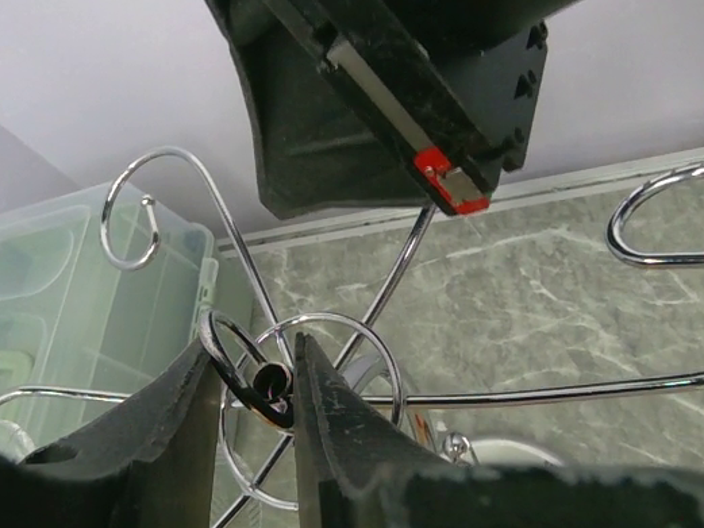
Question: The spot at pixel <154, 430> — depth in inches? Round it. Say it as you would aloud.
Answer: Three inches

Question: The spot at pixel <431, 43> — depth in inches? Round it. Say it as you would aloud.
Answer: Four inches

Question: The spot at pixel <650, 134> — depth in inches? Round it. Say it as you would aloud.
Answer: Twenty-one inches

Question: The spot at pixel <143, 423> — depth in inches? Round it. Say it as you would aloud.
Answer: Three inches

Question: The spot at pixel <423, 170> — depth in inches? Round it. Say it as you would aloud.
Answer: Five inches

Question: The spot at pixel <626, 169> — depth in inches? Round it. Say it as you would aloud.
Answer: Twenty-one inches

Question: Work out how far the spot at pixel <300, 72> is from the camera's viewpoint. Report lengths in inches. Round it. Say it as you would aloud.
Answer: Six inches

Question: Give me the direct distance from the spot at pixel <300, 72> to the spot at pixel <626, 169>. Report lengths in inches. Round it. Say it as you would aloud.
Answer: Eighteen inches

